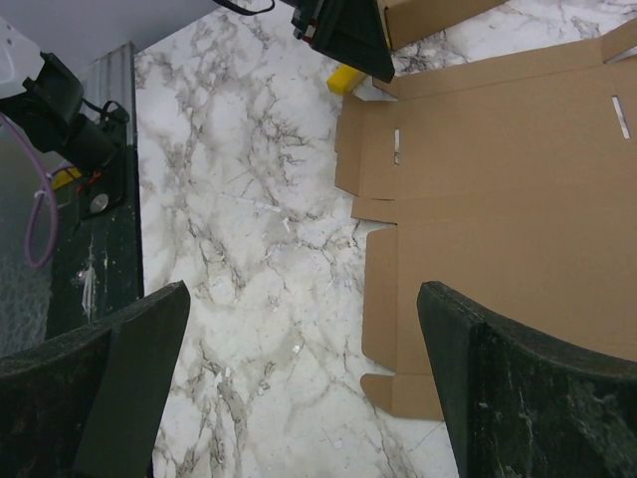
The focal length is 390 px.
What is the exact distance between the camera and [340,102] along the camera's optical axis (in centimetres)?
46.3

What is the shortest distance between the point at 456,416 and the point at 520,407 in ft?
0.131

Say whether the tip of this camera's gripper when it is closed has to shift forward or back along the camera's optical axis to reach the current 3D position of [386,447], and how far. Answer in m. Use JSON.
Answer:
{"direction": "forward", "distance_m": 0.133}

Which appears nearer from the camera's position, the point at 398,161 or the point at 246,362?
the point at 246,362

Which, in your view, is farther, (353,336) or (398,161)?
(398,161)

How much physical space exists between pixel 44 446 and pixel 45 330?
46.5cm

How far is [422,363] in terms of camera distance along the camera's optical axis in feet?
0.986

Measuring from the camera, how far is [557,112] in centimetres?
36.2

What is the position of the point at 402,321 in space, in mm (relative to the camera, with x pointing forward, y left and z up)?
(320, -67, -66)

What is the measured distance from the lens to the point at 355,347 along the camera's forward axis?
1.063 ft

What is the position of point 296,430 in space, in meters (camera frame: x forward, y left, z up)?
(0.309, 0.019, -0.150)

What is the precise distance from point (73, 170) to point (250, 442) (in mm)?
490

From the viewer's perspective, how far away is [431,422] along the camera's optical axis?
280 millimetres

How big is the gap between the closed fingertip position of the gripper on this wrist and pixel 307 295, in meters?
0.214

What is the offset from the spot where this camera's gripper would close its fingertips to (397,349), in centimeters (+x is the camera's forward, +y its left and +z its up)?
(16.2, -6.8, -6.8)

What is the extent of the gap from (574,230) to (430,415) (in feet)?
0.605

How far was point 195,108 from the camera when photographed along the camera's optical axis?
554 millimetres

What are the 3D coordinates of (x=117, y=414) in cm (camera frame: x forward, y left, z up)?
(9.6, 5.0, -4.3)

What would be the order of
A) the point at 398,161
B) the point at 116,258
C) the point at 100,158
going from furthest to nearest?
1. the point at 100,158
2. the point at 116,258
3. the point at 398,161

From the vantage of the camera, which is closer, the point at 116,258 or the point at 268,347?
the point at 268,347

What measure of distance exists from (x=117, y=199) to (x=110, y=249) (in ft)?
0.231

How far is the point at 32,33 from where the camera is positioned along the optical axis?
0.665 meters

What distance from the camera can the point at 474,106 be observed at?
15.62 inches

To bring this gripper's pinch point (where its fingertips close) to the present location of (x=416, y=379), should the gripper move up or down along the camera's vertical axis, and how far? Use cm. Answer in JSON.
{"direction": "down", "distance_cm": 8.7}

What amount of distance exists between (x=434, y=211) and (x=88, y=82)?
679 mm

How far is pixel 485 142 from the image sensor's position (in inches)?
14.67

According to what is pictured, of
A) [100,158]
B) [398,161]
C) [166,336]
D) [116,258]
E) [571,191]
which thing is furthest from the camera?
[100,158]
